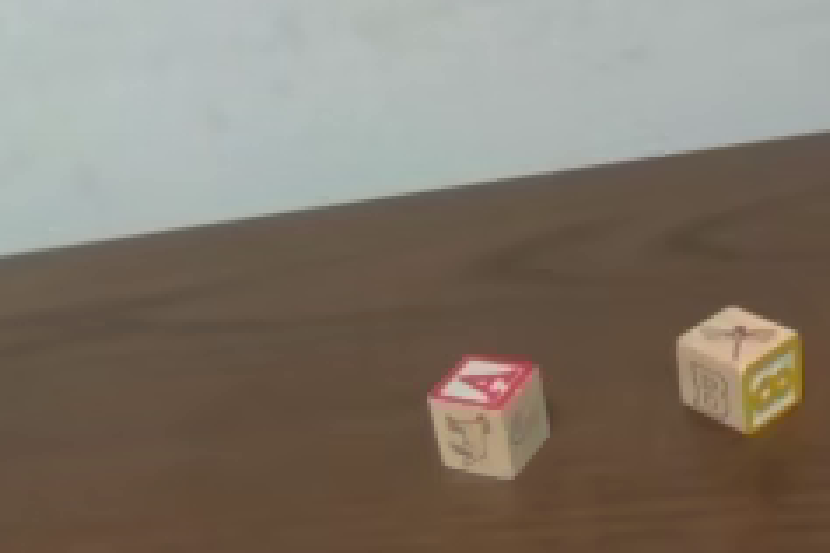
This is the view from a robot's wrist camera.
Please work out how wide the cube is. Use a full sentence. -> The real-world width of the cube is close to 4.1 centimeters.
How far into the scene is the cube, counting from the camera? Use a full sentence. -> From the viewpoint of this photo, the cube is 38.2 centimeters away.
